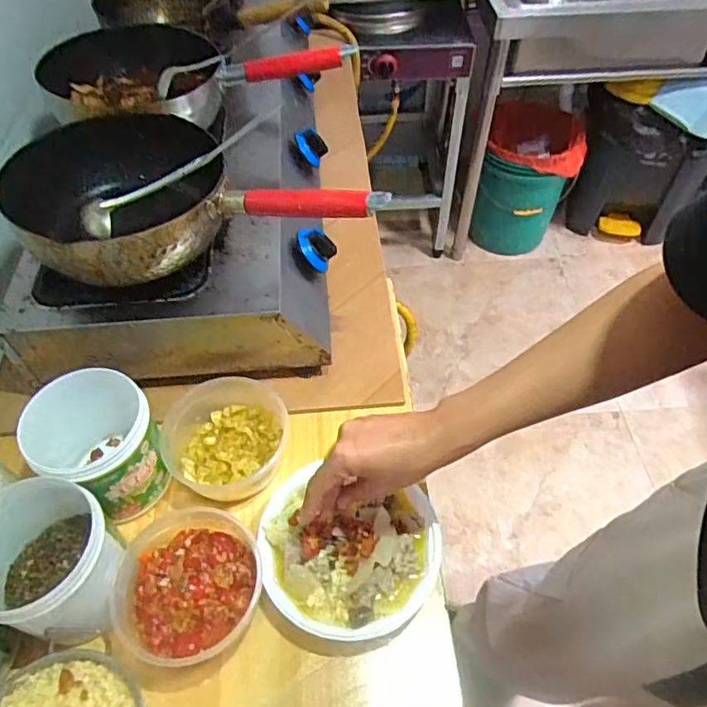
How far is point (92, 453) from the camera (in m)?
0.512
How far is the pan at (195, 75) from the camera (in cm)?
75.3
